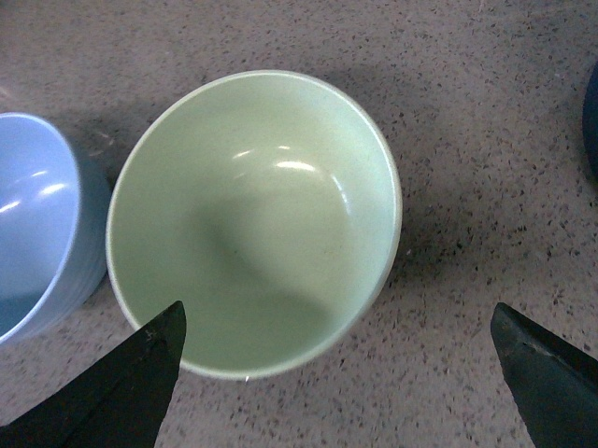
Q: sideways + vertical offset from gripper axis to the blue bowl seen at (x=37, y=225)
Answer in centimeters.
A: To center the blue bowl seen at (x=37, y=225) on the tool axis, the gripper moves 19 cm to the left and 6 cm down.
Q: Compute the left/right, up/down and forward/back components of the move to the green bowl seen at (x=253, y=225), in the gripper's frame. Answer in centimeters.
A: Go 3 cm to the left, 4 cm down and 11 cm forward.
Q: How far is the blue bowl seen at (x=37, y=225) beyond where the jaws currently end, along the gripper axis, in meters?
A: About 0.14 m along the axis.
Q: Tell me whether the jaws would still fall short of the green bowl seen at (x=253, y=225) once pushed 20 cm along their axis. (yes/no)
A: no
